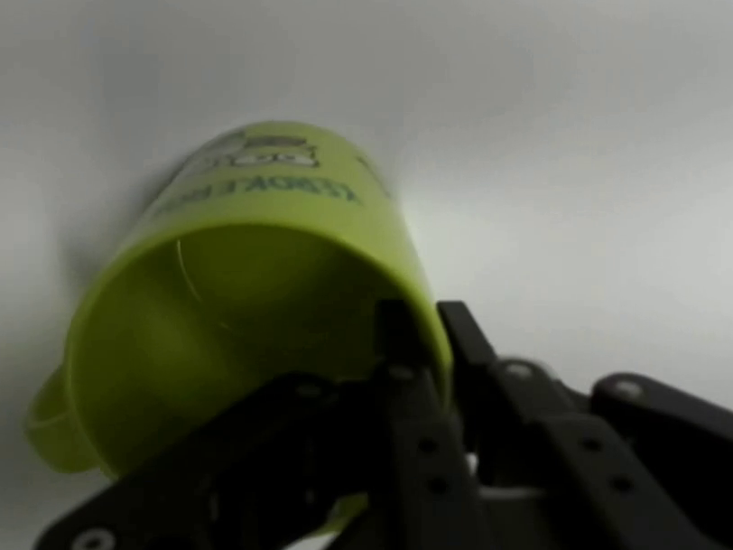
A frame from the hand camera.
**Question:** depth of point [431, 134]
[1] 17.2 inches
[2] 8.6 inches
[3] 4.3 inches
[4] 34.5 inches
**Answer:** 2

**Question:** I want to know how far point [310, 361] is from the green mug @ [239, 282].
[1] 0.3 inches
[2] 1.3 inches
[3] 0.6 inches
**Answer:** 2

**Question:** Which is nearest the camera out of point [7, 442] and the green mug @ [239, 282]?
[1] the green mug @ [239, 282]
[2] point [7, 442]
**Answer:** 1

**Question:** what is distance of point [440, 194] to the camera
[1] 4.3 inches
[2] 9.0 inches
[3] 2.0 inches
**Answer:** 2

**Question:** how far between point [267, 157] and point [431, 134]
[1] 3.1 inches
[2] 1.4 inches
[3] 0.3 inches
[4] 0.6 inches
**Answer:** 1

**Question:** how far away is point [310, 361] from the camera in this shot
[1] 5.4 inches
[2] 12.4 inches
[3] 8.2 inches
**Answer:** 3

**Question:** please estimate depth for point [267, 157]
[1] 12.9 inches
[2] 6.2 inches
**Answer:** 2

